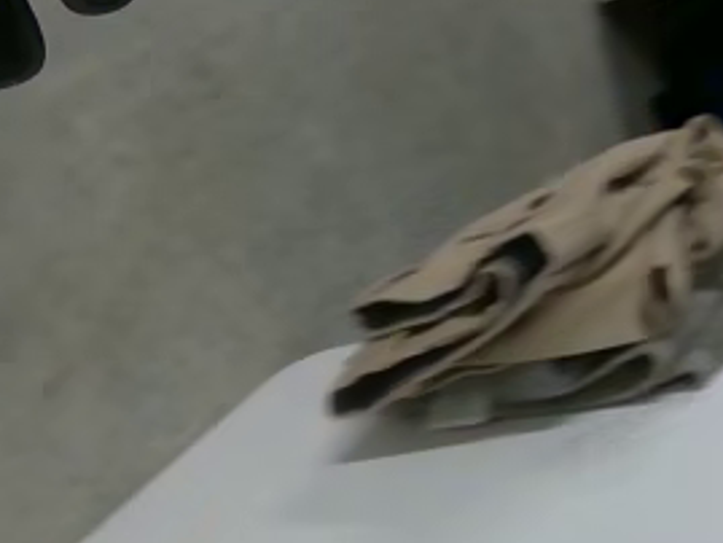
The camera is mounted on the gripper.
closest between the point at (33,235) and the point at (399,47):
the point at (33,235)
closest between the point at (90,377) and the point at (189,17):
the point at (90,377)
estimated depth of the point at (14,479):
0.740 meters
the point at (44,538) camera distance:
0.747 meters
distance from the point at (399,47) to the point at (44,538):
0.704 meters
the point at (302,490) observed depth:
0.672 meters
